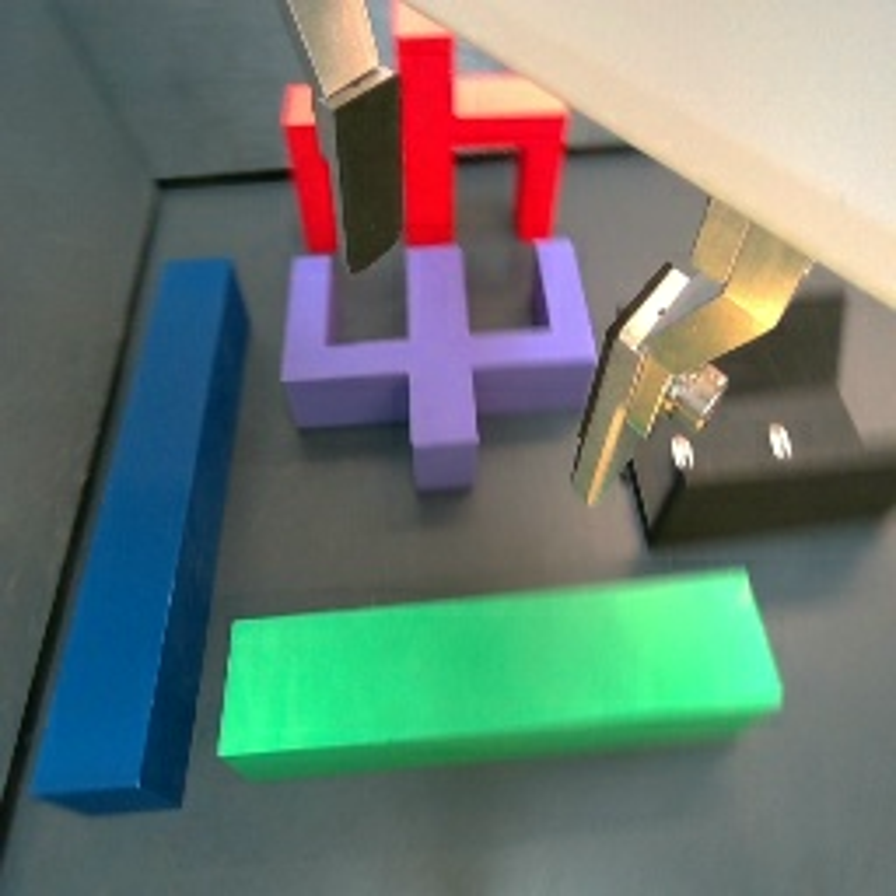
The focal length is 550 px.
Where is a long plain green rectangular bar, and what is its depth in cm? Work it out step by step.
Pixel: (677, 659)
Edges: (224, 706), (767, 648)
Size in the image = sqrt((767 - 224)^2 + (706 - 648)^2) = 546 px
Physical size: about 19.8 cm
Depth = focal length * physical size / size in the image = 550 * 19.8 / 546 = 19.9 cm
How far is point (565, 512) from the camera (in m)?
0.268
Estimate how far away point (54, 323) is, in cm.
28.3
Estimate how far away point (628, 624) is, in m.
0.204
